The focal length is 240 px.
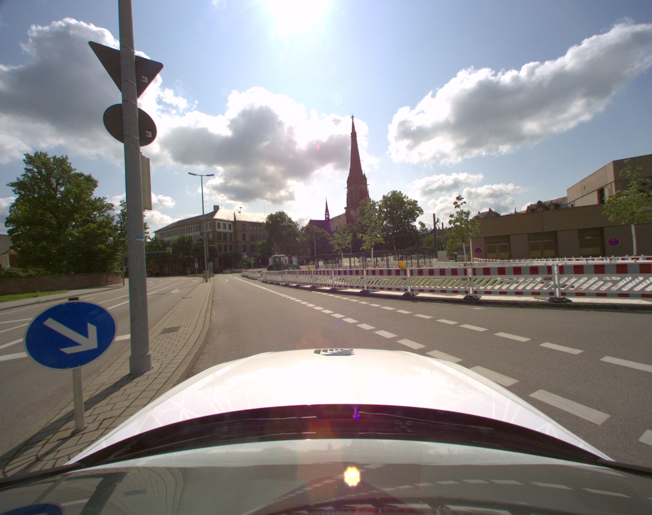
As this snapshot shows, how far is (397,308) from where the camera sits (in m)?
7.15

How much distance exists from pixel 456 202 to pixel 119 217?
55.8 m

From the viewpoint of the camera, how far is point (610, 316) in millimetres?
5199

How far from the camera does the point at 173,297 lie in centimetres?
1418

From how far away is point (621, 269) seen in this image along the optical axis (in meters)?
6.37

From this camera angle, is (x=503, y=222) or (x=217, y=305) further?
(x=503, y=222)

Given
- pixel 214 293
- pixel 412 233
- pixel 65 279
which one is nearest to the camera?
pixel 214 293

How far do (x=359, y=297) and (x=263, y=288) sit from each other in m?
8.73

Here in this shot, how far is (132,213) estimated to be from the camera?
46.5 metres

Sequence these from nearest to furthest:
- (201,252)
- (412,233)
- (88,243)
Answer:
(88,243), (412,233), (201,252)

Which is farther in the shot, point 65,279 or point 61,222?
point 61,222

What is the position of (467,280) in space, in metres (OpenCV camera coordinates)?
(8.67, 1.50, 15.44)

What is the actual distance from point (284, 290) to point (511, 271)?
10584 mm

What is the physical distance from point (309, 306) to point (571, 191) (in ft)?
102

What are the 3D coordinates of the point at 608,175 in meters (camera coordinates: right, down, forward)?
(20.84, -5.99, 18.32)

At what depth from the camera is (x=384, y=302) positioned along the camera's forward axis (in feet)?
27.7

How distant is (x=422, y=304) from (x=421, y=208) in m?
63.4

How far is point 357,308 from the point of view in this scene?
7.45 meters

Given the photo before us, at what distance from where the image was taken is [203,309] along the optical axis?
26.6 ft

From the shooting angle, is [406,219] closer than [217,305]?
No

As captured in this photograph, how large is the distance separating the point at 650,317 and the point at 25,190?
63.4m

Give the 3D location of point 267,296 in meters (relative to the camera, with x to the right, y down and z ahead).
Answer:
(-3.06, 1.92, 11.80)

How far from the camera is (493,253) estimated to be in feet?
70.6
